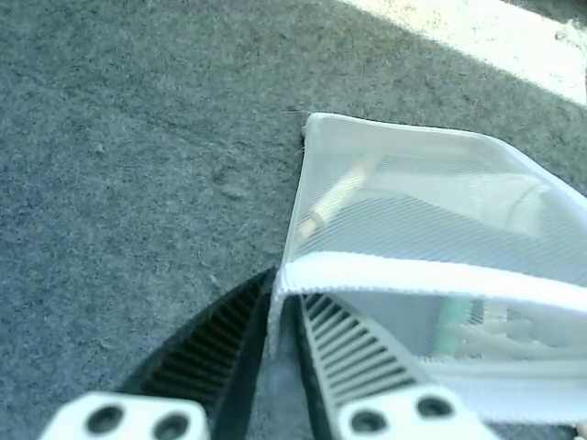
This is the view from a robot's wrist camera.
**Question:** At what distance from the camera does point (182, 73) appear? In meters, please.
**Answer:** 0.290 meters

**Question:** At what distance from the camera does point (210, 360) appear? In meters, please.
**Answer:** 0.094 meters

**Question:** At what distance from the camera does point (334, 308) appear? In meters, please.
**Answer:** 0.114 meters

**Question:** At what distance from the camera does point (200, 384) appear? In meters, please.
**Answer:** 0.086 meters

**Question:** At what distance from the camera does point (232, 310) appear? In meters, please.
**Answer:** 0.116 meters

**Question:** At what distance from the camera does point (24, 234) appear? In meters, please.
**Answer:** 0.273 meters

